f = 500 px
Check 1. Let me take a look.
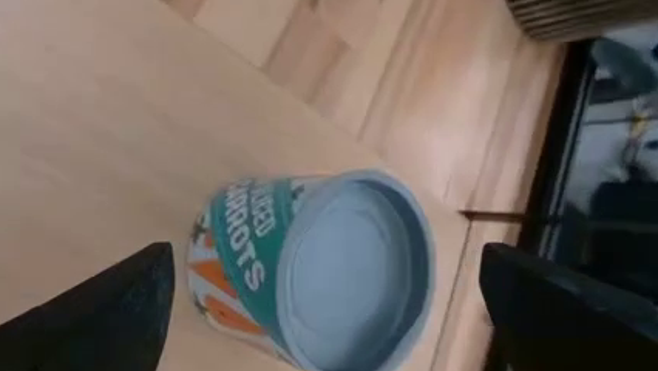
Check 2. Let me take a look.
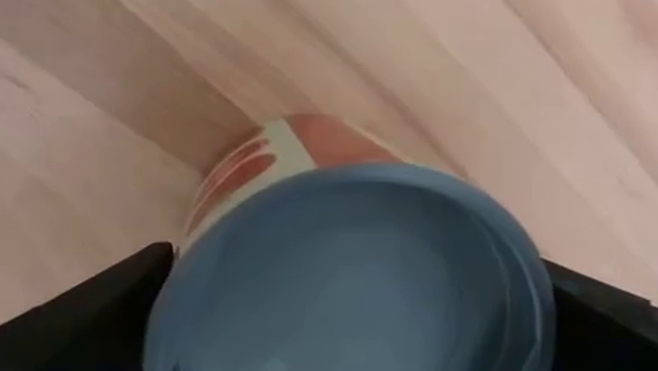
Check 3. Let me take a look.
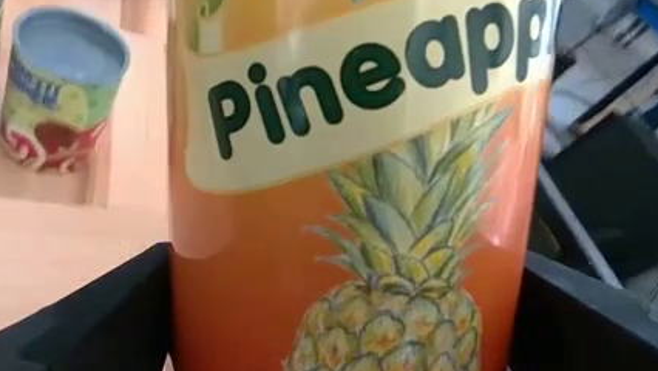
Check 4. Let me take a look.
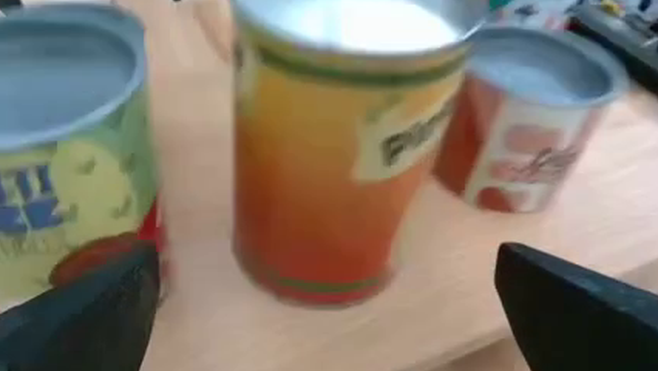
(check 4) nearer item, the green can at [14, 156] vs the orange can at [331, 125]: the green can
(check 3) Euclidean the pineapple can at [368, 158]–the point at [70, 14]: 29.3 centimetres
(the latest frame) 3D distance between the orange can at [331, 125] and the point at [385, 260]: 6.4 centimetres
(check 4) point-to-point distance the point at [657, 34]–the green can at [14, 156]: 290.8 centimetres
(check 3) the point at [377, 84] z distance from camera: 6.5 centimetres
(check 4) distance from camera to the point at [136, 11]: 41.4 centimetres
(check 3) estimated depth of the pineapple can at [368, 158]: 6.6 centimetres
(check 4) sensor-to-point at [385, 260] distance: 16.9 centimetres
